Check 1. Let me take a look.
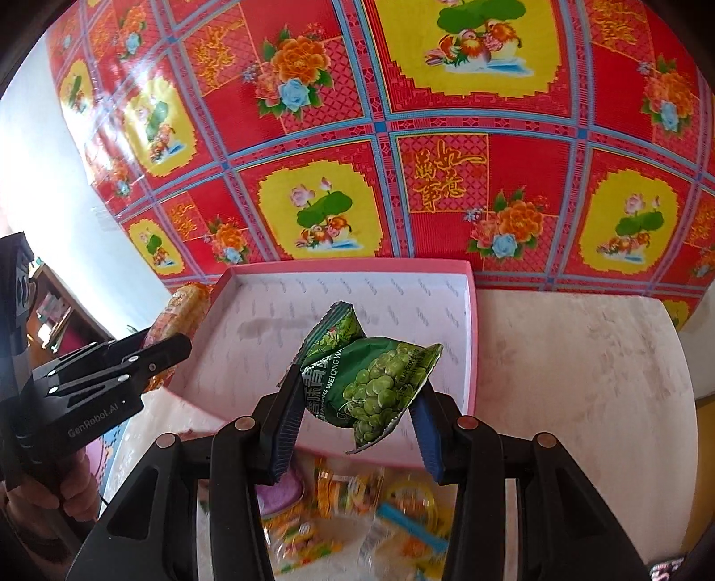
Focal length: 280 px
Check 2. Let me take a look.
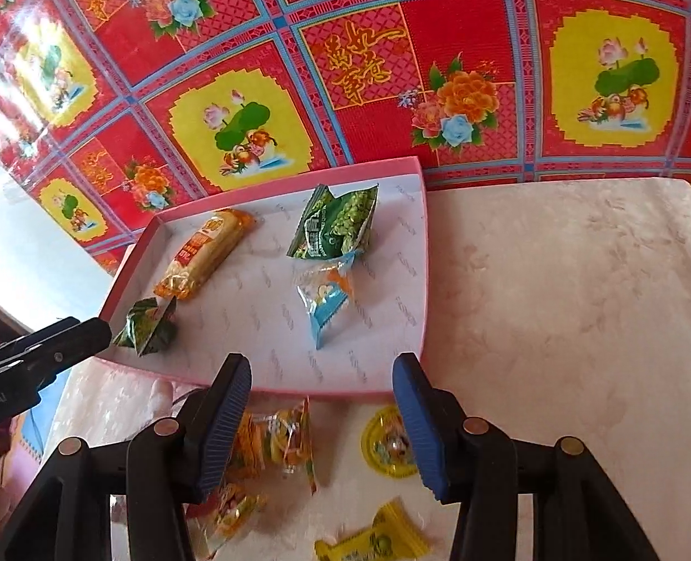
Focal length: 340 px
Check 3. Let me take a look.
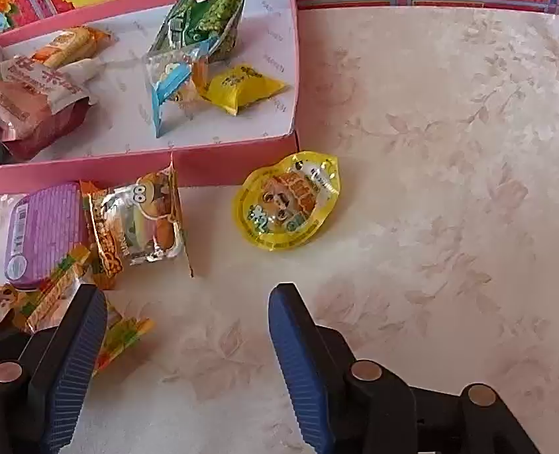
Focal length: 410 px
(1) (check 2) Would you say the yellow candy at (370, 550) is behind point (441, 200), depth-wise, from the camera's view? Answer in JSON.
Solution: {"value": false}
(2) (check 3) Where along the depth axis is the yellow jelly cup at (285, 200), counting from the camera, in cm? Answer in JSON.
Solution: {"value_cm": 16.7}
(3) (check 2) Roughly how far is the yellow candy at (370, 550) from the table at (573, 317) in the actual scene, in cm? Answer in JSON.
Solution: {"value_cm": 16.2}
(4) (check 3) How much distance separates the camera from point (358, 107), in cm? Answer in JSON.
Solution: {"value_cm": 21.7}
